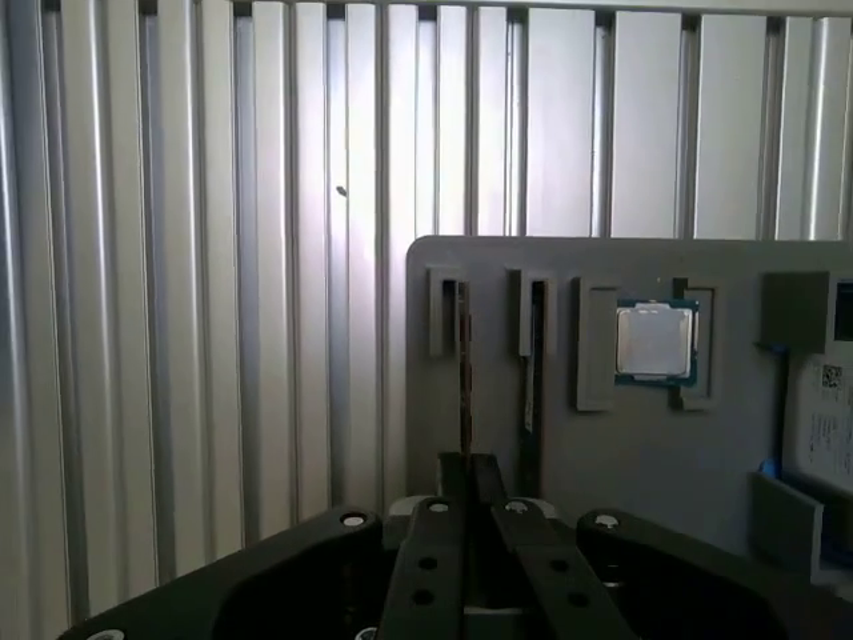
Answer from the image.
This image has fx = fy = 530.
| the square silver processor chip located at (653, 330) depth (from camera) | 8.9 inches |
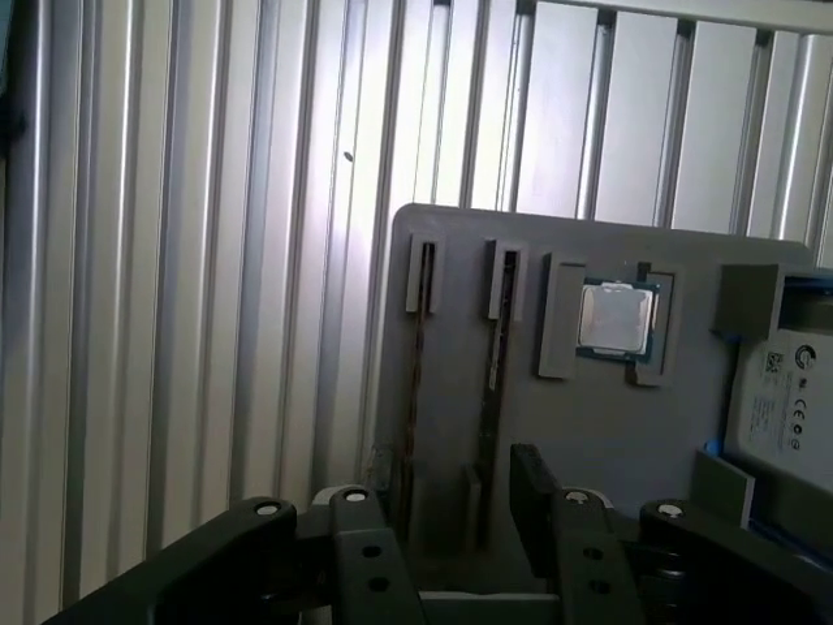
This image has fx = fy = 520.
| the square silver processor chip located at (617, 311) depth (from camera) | 9.4 inches |
